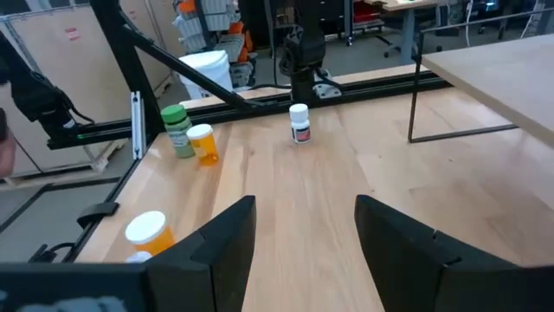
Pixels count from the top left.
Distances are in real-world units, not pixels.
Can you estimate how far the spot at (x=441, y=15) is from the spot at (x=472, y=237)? That's roughly 367 cm.
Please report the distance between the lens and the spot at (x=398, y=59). It's about 307 cm away.
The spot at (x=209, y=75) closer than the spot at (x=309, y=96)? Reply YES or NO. NO
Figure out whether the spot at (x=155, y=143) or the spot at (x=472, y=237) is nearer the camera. The spot at (x=472, y=237) is closest.
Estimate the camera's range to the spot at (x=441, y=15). About 313 cm from the camera.
